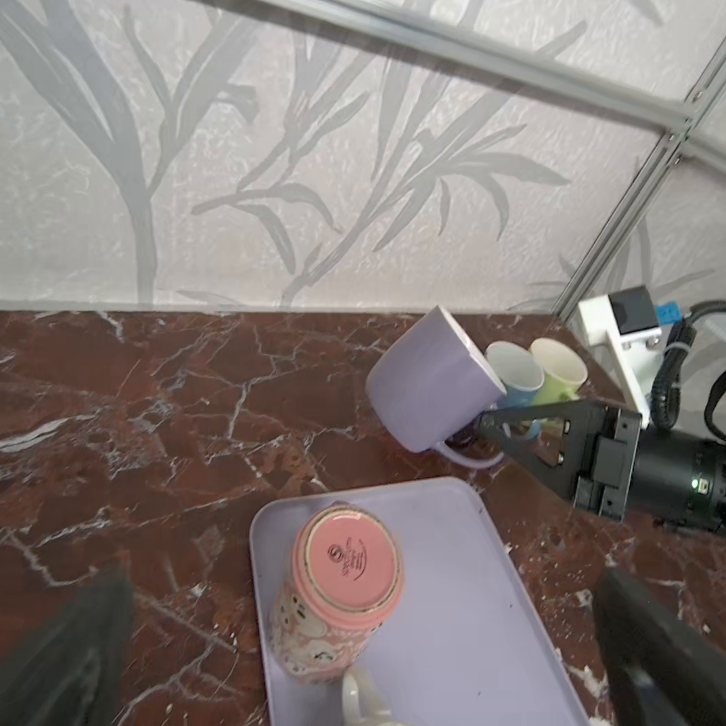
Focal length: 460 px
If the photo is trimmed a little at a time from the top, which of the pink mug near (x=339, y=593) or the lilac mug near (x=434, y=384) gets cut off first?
the lilac mug
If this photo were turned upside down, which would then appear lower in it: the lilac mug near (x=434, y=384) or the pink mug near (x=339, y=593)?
the lilac mug
